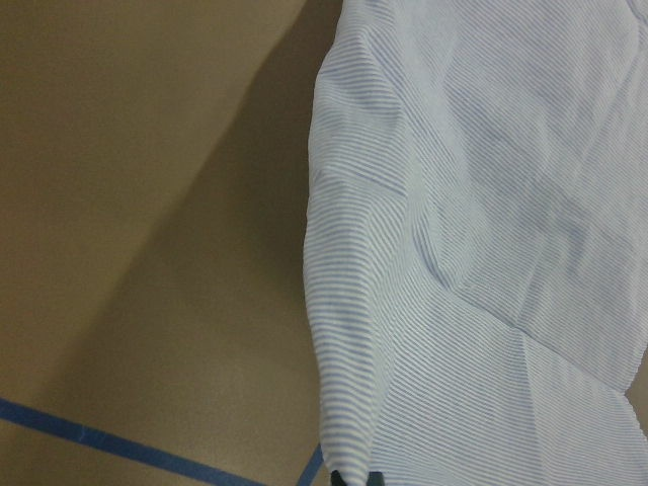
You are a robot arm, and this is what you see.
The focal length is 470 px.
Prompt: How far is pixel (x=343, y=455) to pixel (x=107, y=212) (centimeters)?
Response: I get 16.1 cm.

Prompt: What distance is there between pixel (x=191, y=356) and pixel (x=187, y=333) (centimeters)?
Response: 1.3 cm

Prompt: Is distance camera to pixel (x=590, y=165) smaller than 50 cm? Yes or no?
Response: yes

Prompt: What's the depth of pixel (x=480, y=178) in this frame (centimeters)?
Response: Approximately 30.4 cm.

